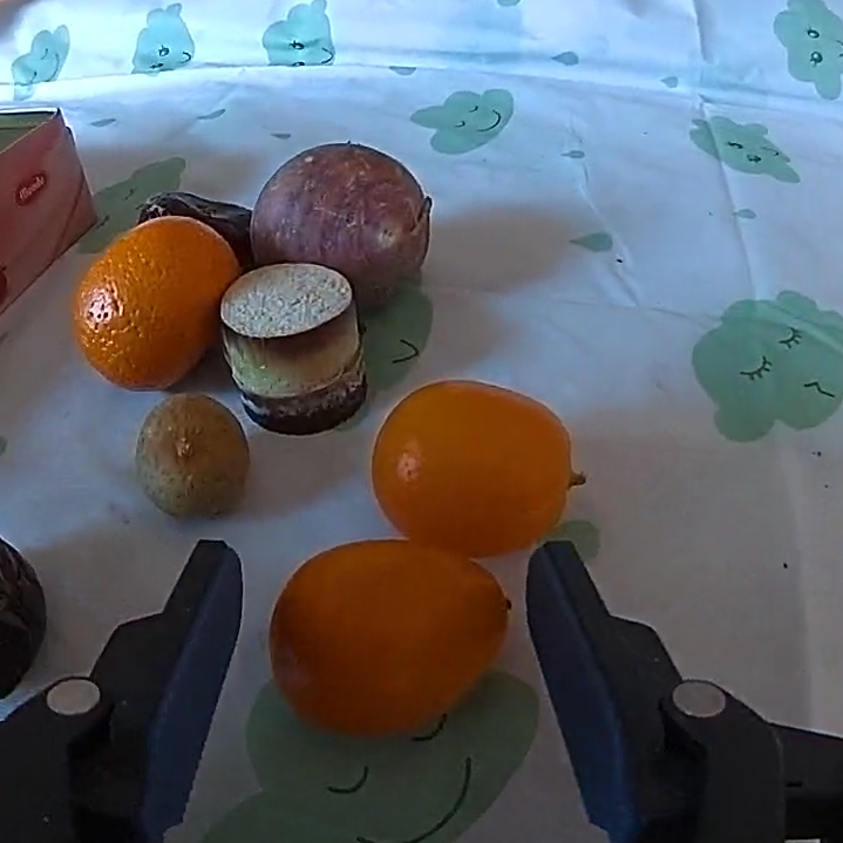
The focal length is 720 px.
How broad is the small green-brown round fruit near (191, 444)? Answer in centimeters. 2.5 centimeters
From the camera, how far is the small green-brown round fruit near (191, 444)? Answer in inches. 5.8 inches
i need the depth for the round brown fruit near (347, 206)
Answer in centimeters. 18.0 centimeters
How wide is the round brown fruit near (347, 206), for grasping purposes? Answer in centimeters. 4.7 centimeters
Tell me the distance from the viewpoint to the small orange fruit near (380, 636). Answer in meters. 0.104 meters
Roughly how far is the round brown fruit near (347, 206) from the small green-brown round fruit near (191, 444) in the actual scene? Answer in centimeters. 7.3 centimeters
